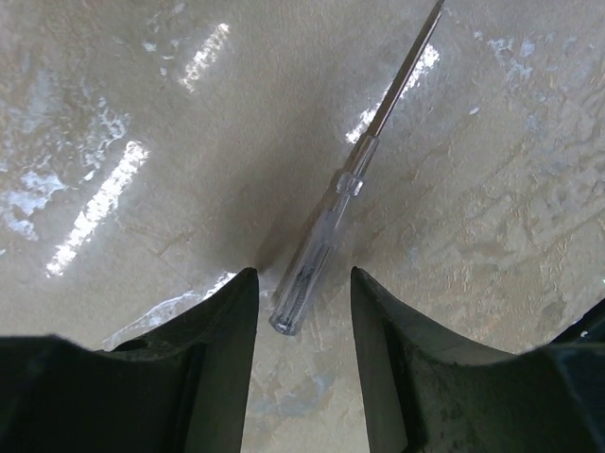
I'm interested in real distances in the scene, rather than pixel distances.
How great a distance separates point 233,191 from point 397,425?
0.10 m

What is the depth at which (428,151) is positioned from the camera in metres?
0.14

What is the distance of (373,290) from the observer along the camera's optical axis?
0.380 ft

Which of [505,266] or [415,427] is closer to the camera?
[415,427]

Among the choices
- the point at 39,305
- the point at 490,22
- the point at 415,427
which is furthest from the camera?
the point at 39,305

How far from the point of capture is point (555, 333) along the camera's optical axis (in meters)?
0.18

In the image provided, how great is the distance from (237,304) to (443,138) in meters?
0.10

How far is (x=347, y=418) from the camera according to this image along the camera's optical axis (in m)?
0.20

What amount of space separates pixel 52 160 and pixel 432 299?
0.16 meters

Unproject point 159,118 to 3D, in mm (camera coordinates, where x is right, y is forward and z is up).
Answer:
(-53, 130, 40)

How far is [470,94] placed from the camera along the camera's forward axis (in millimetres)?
136

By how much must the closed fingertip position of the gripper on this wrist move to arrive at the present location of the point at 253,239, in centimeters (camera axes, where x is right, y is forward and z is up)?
(-2.1, 0.1, 1.5)

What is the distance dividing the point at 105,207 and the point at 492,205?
15.4cm

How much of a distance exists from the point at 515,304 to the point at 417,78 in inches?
4.57

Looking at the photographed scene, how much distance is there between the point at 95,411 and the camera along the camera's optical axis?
40 mm

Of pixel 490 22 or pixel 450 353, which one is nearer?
pixel 450 353

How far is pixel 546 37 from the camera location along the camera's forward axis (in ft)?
0.43

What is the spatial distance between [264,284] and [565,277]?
14.0 centimetres

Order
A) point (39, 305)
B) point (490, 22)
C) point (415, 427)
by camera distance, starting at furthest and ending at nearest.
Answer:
point (39, 305), point (490, 22), point (415, 427)

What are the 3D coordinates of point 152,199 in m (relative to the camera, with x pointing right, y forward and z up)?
(-0.060, 0.140, 0.012)

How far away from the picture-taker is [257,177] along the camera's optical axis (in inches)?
5.55

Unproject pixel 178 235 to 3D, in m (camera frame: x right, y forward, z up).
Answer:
(-0.052, 0.147, -0.001)

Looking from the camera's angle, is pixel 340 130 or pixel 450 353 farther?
pixel 340 130

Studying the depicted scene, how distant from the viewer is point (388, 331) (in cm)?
8.4

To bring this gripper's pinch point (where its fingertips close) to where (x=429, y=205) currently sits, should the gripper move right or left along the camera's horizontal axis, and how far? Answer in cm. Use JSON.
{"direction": "right", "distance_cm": 5.0}

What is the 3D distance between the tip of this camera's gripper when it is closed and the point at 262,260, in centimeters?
2.0

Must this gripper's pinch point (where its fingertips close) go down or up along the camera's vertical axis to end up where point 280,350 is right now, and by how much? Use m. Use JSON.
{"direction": "down", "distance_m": 0.037}
